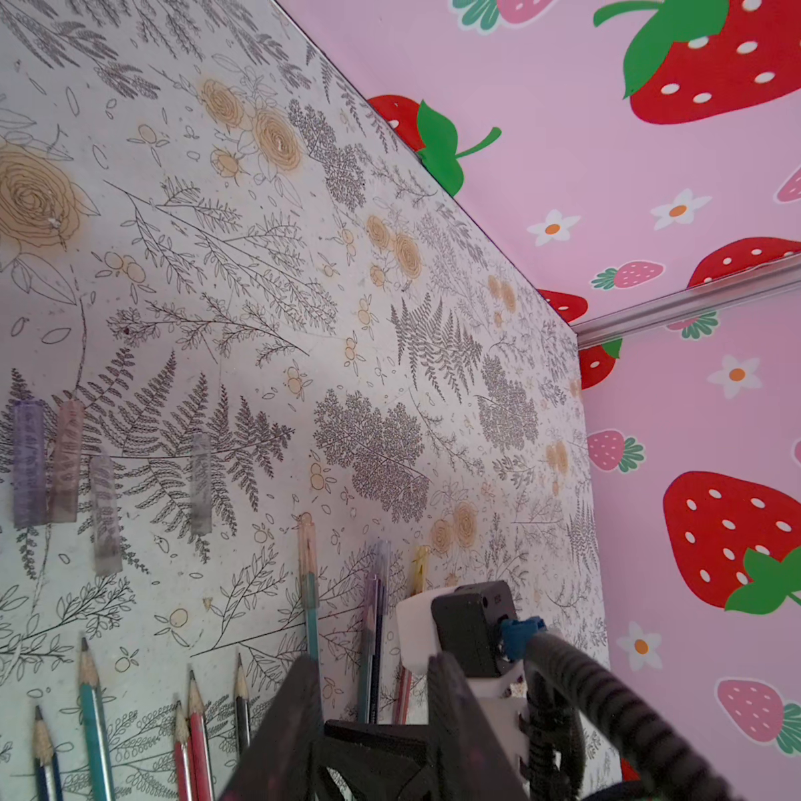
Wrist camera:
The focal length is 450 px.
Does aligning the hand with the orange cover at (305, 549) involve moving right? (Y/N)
N
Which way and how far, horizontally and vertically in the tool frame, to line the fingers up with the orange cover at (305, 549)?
4.4 cm left and 10.0 cm down
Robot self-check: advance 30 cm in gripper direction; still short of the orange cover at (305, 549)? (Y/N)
N
